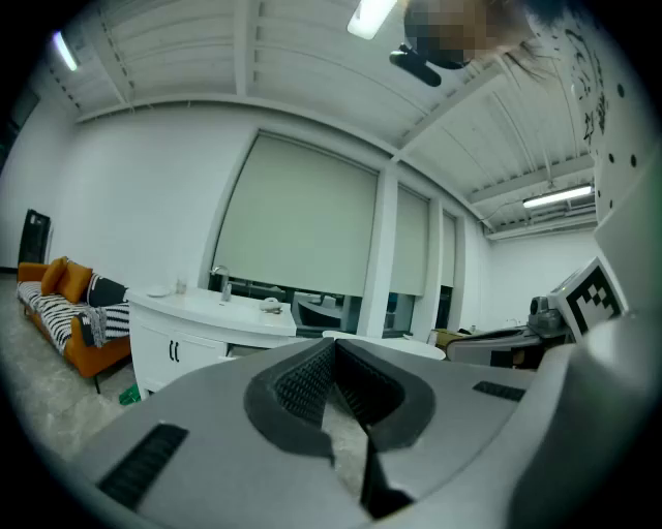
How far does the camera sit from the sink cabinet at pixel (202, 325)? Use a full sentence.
Looking through the camera, the sink cabinet at pixel (202, 325) is about 0.63 meters away.
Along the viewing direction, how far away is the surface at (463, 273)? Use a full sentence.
The camera sees the surface at (463, 273) at a depth of 2.23 meters.
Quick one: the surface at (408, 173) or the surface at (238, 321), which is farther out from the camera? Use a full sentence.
When the surface at (238, 321) and the surface at (408, 173) are compared by camera distance, the farther is the surface at (408, 173).
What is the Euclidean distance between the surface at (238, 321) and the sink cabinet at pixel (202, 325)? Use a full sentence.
The direct distance between the surface at (238, 321) and the sink cabinet at pixel (202, 325) works out to 0.21 meters.
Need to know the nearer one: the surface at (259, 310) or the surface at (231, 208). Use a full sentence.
Between the surface at (259, 310) and the surface at (231, 208), the lens is nearest to the surface at (259, 310).
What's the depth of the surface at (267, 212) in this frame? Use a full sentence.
The camera is separated from the surface at (267, 212) by 1.38 meters.
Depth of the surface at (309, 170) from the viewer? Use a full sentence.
The surface at (309, 170) is at a depth of 1.55 meters.
